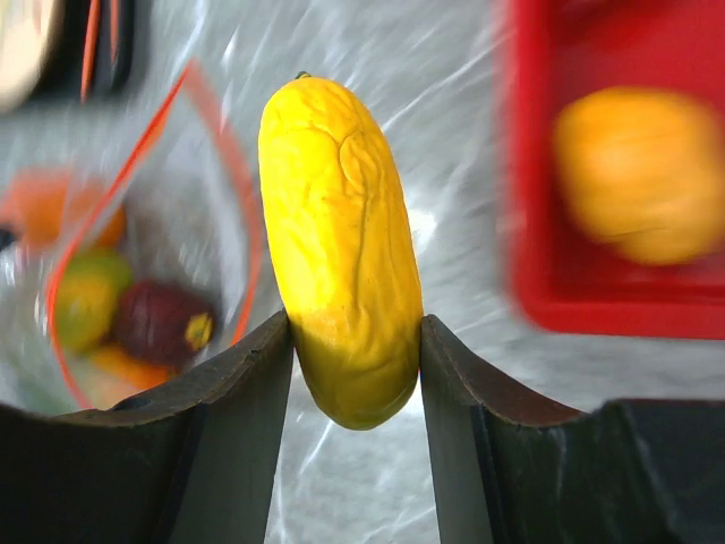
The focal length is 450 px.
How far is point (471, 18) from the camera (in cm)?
27.9
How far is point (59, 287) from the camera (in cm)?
30.6
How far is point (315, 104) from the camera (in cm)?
13.7
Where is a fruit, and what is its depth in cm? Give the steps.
Location: (335, 215)
Endpoints: (307, 76), (377, 424)
Apparent size = √((377 - 307)² + (424 - 76)²) = 355 px
Physical size ≈ 11.4 cm
Depth = focal length × physical size / apparent size = 450 × 11.4 / 355 = 14.5 cm
